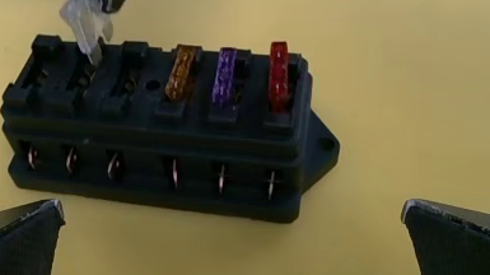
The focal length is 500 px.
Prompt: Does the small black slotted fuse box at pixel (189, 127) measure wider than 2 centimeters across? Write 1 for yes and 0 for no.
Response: 1

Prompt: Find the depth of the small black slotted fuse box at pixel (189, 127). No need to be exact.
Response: 14 centimeters

